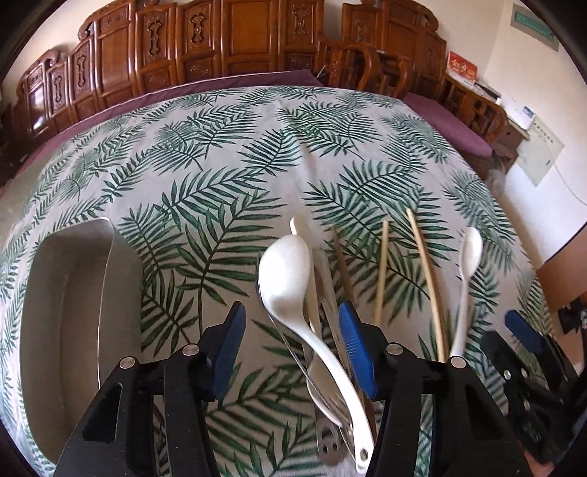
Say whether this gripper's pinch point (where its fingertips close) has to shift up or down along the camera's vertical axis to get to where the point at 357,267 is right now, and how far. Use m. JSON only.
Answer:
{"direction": "up", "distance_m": 0.019}

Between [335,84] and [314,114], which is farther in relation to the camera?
[335,84]

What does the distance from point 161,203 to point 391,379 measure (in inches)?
9.76

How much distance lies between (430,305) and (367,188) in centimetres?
14.5

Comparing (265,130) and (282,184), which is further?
(265,130)

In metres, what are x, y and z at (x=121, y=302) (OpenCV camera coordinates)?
(-0.121, 0.037, 0.123)

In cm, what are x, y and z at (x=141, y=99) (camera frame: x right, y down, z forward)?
(-68.4, -68.1, 67.5)

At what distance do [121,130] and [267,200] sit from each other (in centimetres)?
38.1

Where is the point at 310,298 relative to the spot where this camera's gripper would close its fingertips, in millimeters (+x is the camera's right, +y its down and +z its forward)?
(11, -3, 15)

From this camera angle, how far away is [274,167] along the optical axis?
24.9cm

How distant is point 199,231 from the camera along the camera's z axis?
19.4cm

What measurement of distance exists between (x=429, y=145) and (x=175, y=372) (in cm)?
46.7

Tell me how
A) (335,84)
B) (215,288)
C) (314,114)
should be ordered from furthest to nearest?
1. (335,84)
2. (314,114)
3. (215,288)

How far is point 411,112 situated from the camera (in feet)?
1.414

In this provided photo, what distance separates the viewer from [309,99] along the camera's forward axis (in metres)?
0.382

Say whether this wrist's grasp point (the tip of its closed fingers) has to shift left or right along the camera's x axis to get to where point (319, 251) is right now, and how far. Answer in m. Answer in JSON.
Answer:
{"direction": "right", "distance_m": 0.023}

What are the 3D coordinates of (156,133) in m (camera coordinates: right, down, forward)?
(-0.230, -0.197, 0.293)

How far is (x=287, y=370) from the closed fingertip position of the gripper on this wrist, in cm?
5.0

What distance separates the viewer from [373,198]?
234mm

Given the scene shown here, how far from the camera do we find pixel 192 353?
0.234 ft

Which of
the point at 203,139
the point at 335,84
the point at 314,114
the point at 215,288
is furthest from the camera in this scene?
the point at 335,84

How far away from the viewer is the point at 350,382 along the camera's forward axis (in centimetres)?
11.6

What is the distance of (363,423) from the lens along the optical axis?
10.0cm

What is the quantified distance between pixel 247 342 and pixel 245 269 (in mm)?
58

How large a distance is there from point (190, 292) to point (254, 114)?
308 mm

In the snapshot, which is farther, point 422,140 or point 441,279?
point 422,140

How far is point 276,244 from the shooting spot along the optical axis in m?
0.151
